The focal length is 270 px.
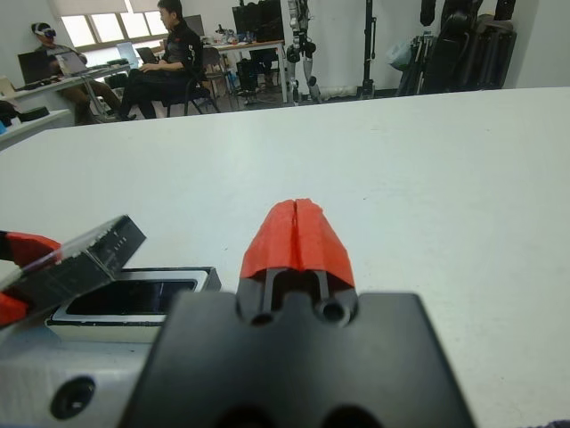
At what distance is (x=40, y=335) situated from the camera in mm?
190

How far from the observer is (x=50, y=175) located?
46.5 cm

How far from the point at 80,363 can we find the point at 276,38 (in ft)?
12.152

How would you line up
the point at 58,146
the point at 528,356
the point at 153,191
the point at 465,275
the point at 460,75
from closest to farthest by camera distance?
the point at 528,356, the point at 465,275, the point at 153,191, the point at 58,146, the point at 460,75

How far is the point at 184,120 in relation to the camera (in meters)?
0.674

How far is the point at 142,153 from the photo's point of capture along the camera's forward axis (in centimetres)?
49.9

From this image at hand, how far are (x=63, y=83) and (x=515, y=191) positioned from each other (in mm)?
3049

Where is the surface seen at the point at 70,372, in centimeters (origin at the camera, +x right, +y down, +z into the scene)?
(-14.1, 8.9, 16.5)

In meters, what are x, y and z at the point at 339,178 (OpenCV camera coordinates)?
(0.058, -0.065, 0.333)

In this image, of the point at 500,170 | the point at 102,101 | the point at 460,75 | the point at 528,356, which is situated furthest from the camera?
the point at 102,101

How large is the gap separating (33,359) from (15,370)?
0.038 feet

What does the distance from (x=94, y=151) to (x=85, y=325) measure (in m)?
0.524

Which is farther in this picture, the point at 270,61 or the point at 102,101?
the point at 270,61

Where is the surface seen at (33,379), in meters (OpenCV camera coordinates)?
(-0.165, 0.094, 0.162)

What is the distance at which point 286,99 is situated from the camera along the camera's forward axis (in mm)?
3281

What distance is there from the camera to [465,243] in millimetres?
218

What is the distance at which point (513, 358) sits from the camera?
0.469 ft

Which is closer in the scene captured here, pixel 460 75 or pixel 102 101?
pixel 460 75

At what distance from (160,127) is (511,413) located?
75.6 cm

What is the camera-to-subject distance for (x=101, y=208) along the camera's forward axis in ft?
1.115

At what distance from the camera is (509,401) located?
0.127 metres

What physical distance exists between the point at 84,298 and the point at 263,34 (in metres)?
3.703
